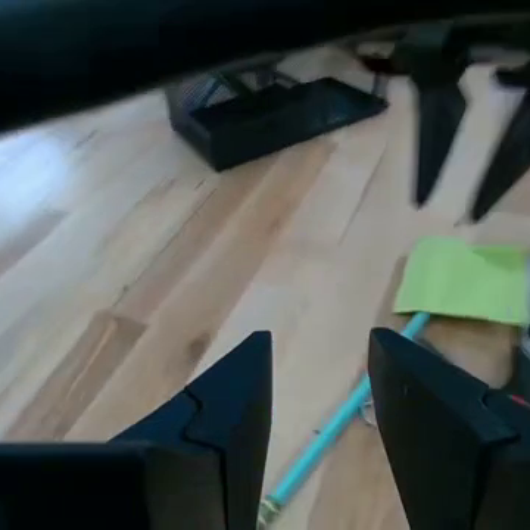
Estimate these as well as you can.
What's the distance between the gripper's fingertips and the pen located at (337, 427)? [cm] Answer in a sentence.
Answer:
Right now, the pen located at (337, 427) is 14 cm from the gripper tips.
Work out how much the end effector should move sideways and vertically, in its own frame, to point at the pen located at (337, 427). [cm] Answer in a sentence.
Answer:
The sideways and vertical offset from the gripper's axis to the pen located at (337, 427) is 2 cm to the right and 10 cm down.
